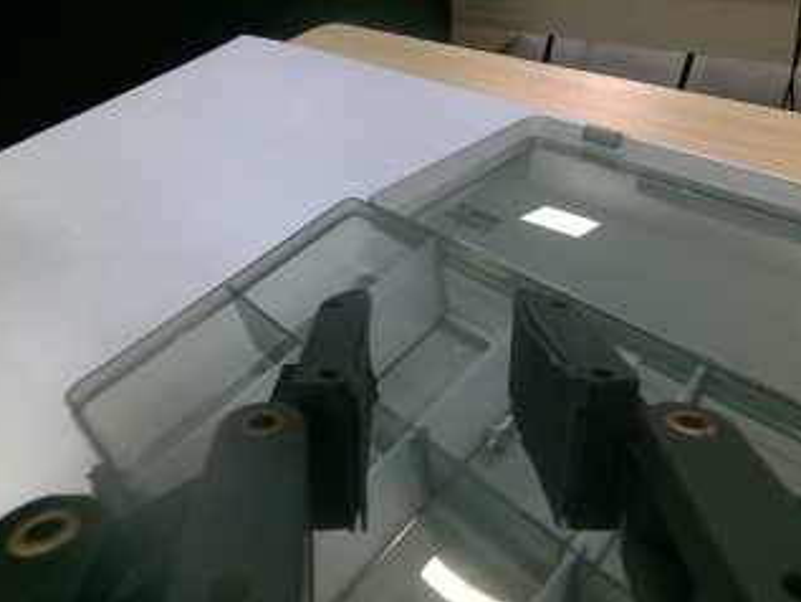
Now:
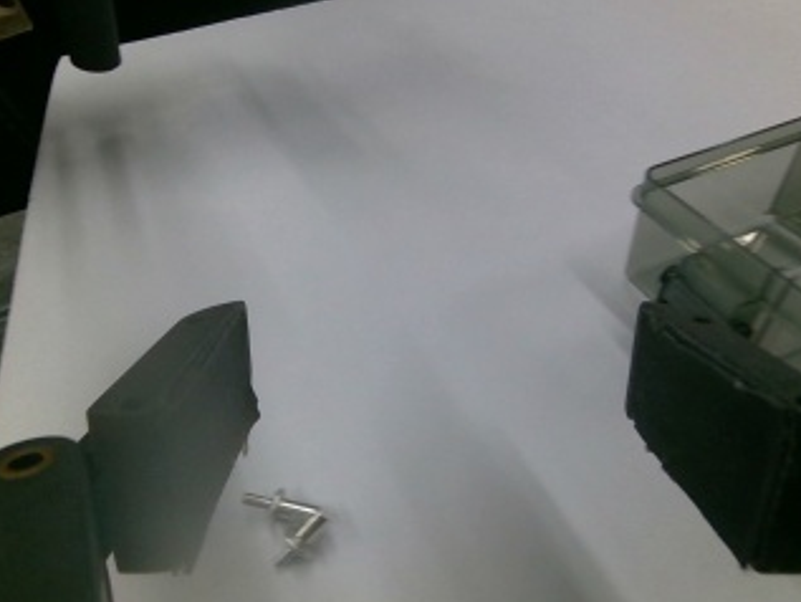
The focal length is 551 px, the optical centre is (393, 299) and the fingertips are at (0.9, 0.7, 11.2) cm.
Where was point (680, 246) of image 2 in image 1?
[94, 457]
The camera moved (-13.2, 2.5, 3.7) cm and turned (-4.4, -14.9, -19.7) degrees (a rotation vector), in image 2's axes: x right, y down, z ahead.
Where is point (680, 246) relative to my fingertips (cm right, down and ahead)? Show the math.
Match in image 1: (94, 457)
Lens distortion: small
Without the rotation = (94, 457) rotated by (4.4, 14.9, 19.7) degrees = (236, 325)
Parallax in x = 236 − 680 = -444 px
Pixels from centre = 236 − 393 = -157 px
Depth = (focal length × move right − pixels from centre × move ahead) / parallax = (551 × (-13.2) − (-157) × 3.7) / (-444) = (-7273.2 − (-580.9)) / (-444) = -6692.3 / (-444) = 15.1 cm
Right of the camera = (x − centre x) × depth / focal length = (680 − 393) × 15.1 / 551 = 7.9 cm
Down from the camera = (y − centre y) × depth / focal length = (246 − 299) × 15.1 / 551 = -1.5 cm
Offset = (right, down, depth) − fingertips = (7.9, -1.5, 15.1) − (0.9, 0.7, 11.2) = (7.0, -2.2, 3.9) cm
Between the fingers? no
